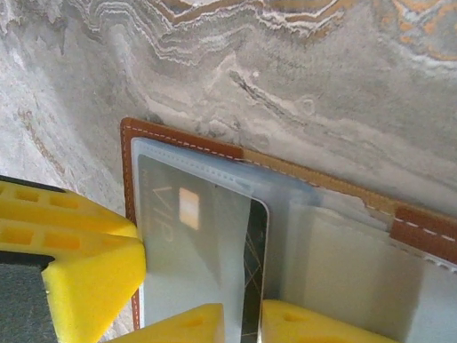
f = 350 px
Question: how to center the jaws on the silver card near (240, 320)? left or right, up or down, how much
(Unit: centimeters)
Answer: 0.1 centimetres to the left; 0.5 centimetres down

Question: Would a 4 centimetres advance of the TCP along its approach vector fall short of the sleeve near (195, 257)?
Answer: no

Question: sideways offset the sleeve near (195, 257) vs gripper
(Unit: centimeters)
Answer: 1.5 centimetres to the left

